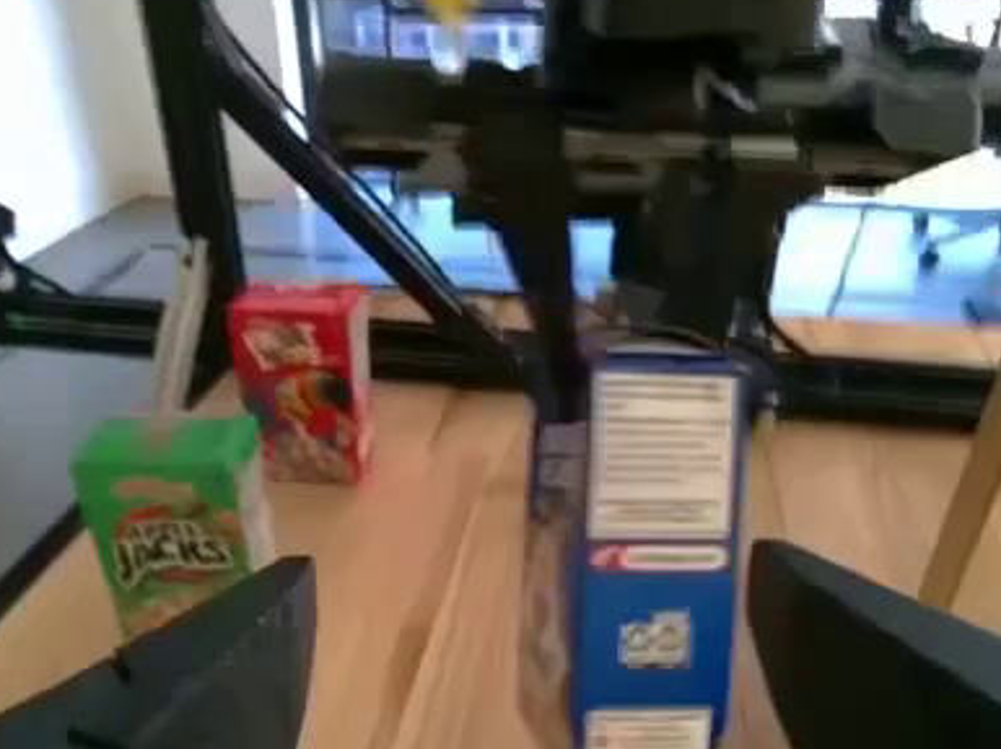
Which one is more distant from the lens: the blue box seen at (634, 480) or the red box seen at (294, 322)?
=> the red box
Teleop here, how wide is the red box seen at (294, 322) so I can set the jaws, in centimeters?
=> 7.7 cm
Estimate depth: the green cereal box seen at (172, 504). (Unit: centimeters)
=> 37.3 cm
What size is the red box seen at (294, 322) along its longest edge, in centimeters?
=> 12.7 cm
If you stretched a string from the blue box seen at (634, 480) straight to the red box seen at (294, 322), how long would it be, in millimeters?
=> 322 mm
